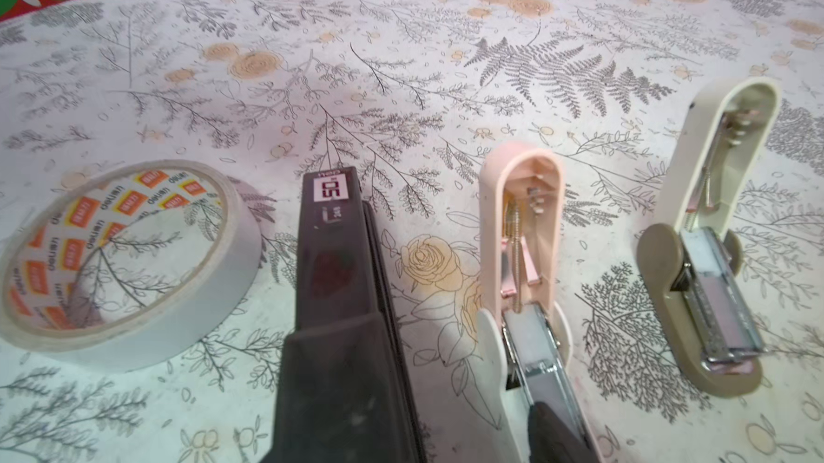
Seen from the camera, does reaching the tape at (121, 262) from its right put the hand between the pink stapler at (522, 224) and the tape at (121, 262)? yes
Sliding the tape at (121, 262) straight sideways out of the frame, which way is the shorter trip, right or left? left
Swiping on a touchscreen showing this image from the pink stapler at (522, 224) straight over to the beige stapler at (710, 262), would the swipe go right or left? right
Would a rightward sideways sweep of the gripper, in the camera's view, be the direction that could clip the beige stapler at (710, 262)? yes
